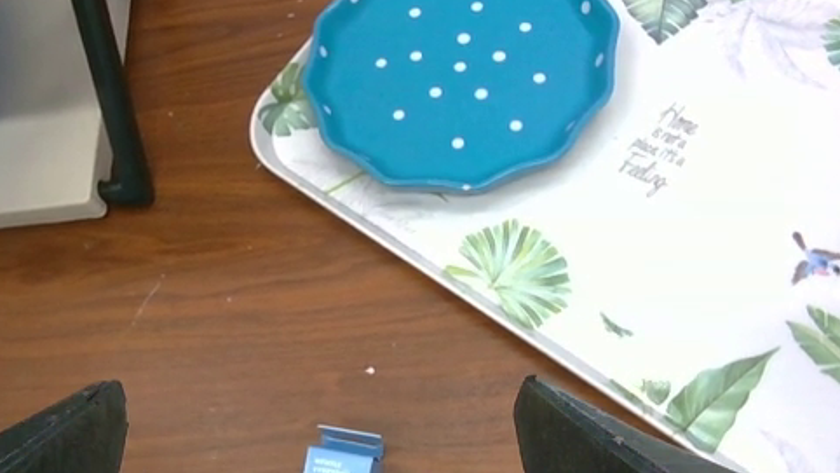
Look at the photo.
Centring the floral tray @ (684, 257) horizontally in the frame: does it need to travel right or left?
left
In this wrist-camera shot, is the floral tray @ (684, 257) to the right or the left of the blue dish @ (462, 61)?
right
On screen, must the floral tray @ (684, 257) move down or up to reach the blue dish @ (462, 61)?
up
